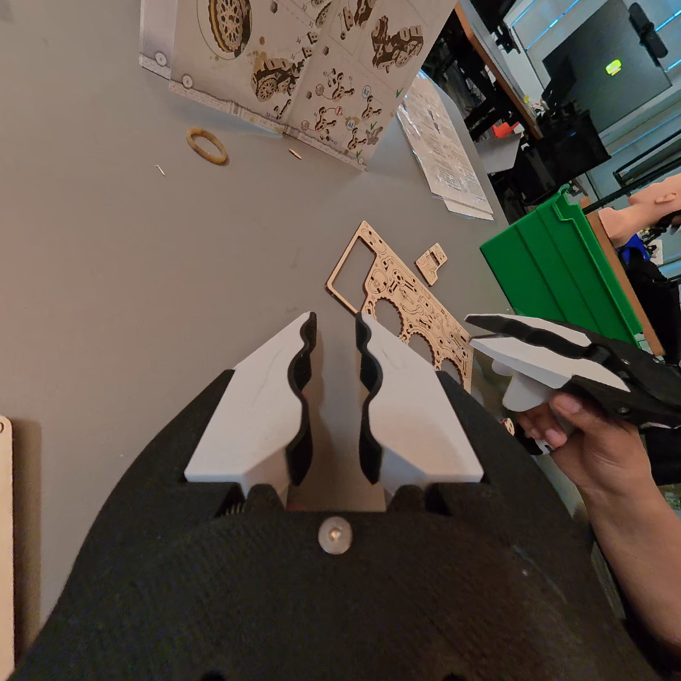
**Question:** Of the spot at (244, 219) and the spot at (155, 432), which is a longer way from the camera?
**Answer:** The spot at (244, 219)

**Question:** please estimate depth for the spot at (341, 145)
Round it.
**Answer:** 24 centimeters

**Question:** If I'm looking through this camera, how far away is the spot at (402, 447)? Round it.
**Answer:** 7 centimeters

